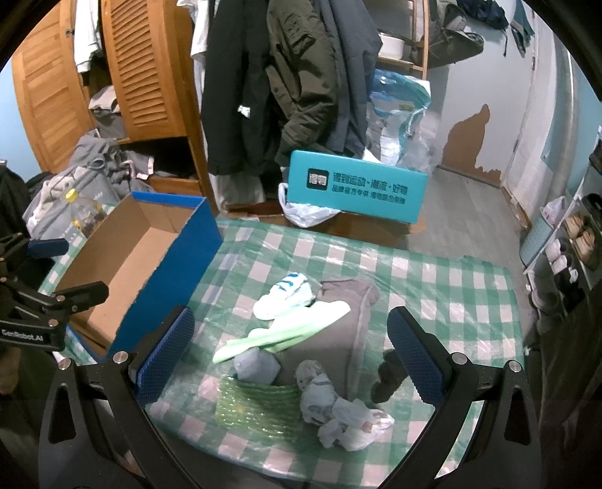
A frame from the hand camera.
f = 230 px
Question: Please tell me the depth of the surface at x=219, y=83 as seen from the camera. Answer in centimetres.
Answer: 50.8 centimetres

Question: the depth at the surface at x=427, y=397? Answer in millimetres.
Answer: 59 millimetres

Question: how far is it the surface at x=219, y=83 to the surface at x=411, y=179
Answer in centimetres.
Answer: 56.7 centimetres

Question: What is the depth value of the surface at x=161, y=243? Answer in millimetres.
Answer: 461 millimetres

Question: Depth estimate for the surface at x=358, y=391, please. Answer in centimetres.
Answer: 26.7 centimetres

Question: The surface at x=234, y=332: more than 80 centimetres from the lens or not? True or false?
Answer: false

